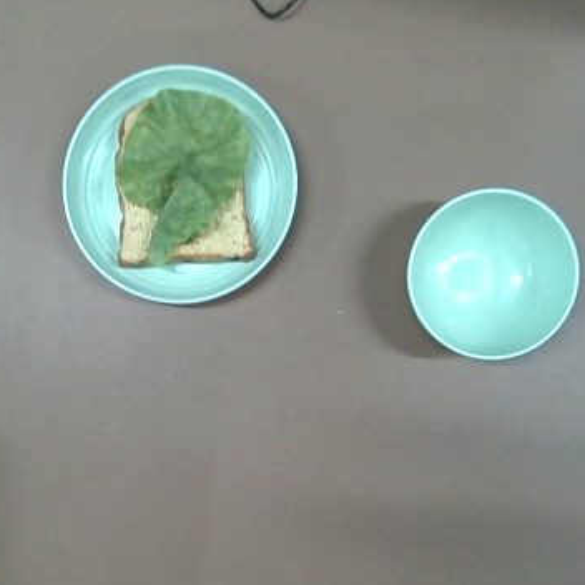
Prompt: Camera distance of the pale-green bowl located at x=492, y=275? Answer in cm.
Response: The depth is 55 cm.

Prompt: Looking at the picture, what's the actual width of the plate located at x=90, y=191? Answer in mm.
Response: Maybe 197 mm.

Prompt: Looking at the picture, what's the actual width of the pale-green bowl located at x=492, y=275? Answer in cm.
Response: I'd estimate 13 cm.

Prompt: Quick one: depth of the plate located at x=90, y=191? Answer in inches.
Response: The depth is 22 in.

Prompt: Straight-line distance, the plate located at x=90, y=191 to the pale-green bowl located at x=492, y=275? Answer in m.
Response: Roughly 0.35 m.

